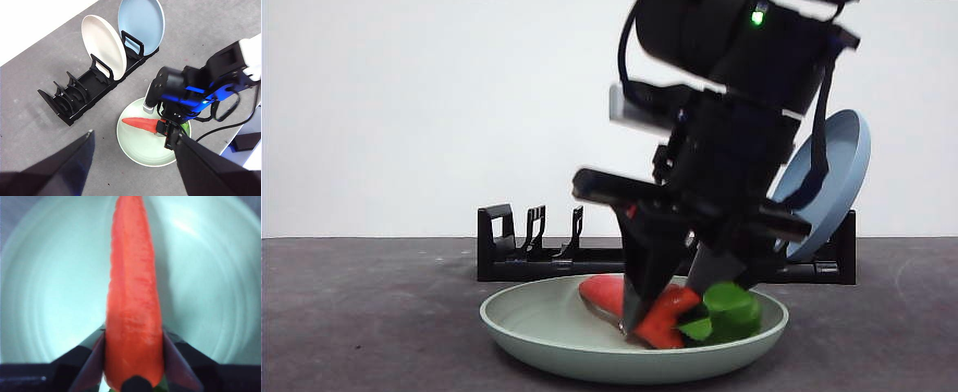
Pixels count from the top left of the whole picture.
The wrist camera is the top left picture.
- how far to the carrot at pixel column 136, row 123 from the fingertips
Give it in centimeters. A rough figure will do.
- Around 38 centimeters
